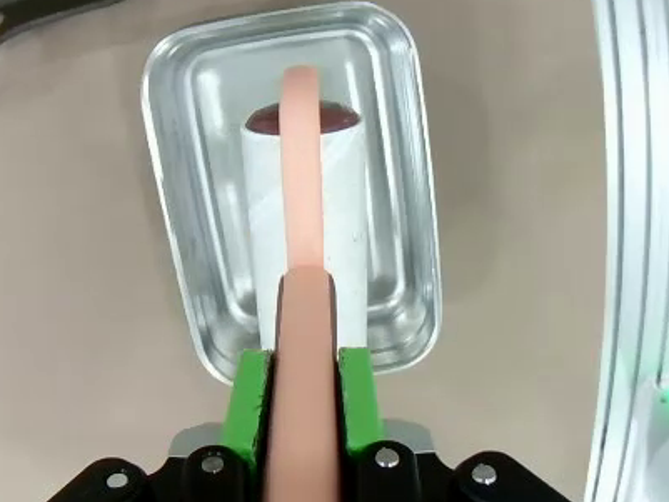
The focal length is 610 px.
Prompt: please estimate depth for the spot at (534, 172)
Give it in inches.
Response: The camera is 13.4 inches from the spot at (534, 172).

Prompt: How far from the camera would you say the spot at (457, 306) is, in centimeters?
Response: Estimated at 36.5 centimeters.

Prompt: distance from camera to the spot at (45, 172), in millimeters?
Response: Its depth is about 327 millimeters.

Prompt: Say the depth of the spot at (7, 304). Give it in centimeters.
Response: About 35.2 centimeters.

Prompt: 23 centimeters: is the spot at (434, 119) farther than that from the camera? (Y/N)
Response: Y.

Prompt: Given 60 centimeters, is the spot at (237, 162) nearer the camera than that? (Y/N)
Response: Y.

